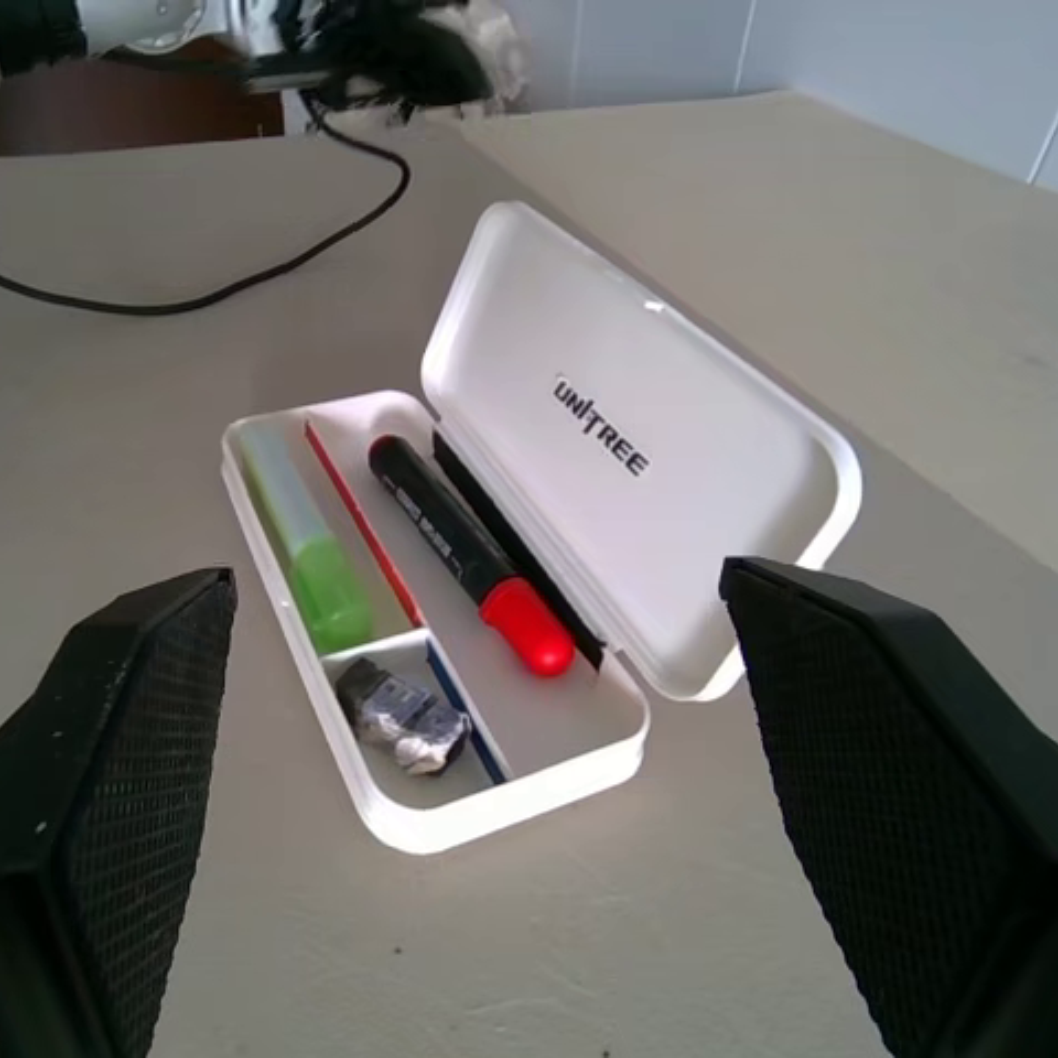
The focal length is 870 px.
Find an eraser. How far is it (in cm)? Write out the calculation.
Position in the image: (402, 724)
Opposite edges: (339, 675), (455, 757)
Apparent size = sqrt((455 - 339)**2 + (757 - 675)**2) = 142 px
True size ~ 4.3 cm
Distance from the camera = focal length * true size / apparent size = 870 * 4.3 / 142 = 26.3 cm
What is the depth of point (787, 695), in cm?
8.7
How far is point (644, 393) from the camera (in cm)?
27.0
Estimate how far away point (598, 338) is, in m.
0.289
